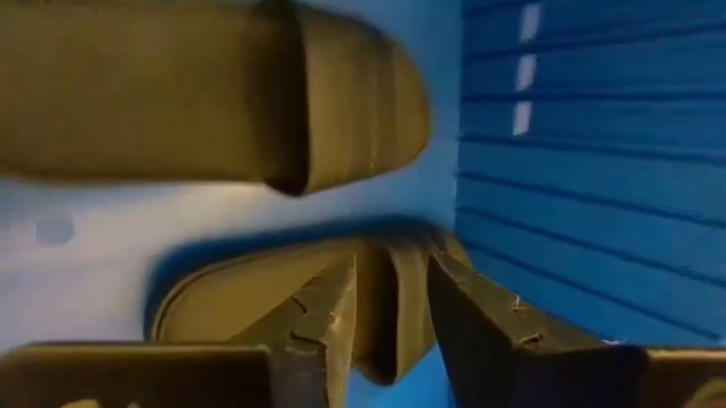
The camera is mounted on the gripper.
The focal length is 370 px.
Length of the straight line joining the black slide at (393, 297) and the point at (185, 95)?
16.4 centimeters
The point at (305, 136) and the point at (604, 263): distance?
20.7 centimeters
camera to the point at (98, 209) distance pls
17.3 centimeters
